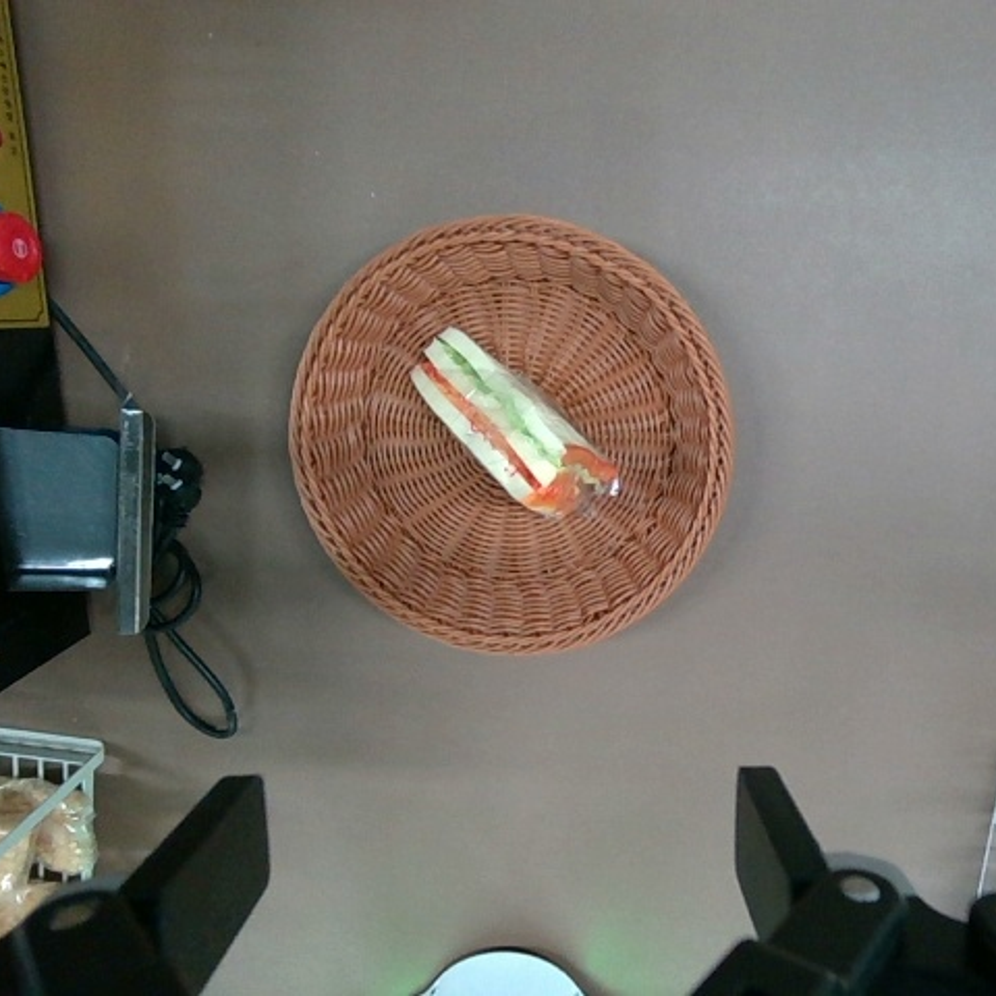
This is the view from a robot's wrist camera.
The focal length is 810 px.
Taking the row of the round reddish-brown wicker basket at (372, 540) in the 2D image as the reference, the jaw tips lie below it.
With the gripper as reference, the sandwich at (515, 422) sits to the left.
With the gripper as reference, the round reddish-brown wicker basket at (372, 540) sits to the left.
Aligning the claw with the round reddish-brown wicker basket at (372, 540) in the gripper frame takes 0.16 m to the left and 0.04 m down.
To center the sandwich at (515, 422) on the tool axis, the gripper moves 0.04 m to the left and 0.05 m up.
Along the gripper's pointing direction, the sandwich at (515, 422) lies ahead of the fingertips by 0.33 m.
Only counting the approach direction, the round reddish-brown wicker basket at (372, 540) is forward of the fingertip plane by 0.41 m.
